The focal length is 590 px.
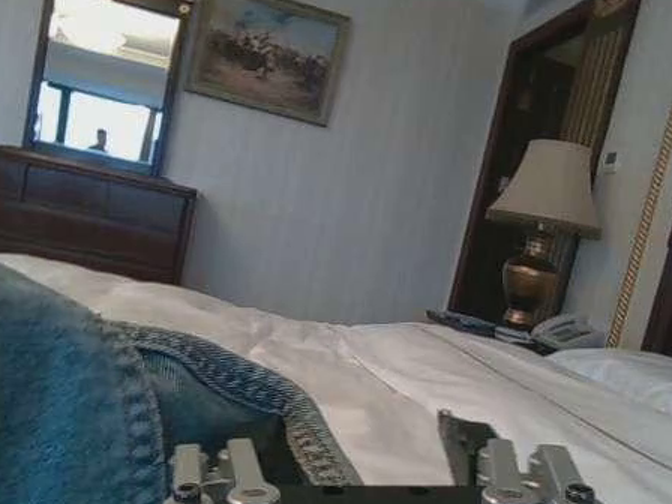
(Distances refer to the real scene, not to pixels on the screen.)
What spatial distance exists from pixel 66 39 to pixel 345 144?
1559 millimetres

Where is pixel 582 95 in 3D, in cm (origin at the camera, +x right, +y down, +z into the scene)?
(107.7, -68.2, 261.6)

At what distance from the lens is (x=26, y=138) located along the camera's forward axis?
3081mm

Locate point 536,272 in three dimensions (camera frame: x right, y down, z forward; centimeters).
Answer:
(75.9, 7.9, 222.8)

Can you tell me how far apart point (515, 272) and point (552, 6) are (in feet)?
5.44

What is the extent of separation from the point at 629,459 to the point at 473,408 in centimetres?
18.7

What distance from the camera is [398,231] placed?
3.53m

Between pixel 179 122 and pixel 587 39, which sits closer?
pixel 587 39

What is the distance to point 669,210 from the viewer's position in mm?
1954

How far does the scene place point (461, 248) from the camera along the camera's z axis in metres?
3.59

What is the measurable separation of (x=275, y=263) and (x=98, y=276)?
2.12 m

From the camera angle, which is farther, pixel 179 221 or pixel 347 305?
pixel 347 305

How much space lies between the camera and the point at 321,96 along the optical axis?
338.6 cm

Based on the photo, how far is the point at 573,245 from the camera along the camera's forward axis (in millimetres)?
2437

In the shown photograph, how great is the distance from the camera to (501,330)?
2116mm

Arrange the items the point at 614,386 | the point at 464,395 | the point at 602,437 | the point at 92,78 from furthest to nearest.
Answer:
the point at 92,78 > the point at 614,386 > the point at 464,395 > the point at 602,437

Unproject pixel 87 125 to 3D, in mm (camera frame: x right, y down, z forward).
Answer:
(-1313, -668, 3148)

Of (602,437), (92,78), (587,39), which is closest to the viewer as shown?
(602,437)

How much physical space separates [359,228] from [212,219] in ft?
2.78

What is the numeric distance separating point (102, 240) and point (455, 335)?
205.4 centimetres

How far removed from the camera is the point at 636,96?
2.27m

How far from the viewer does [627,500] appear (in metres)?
0.49

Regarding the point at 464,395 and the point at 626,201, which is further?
the point at 626,201
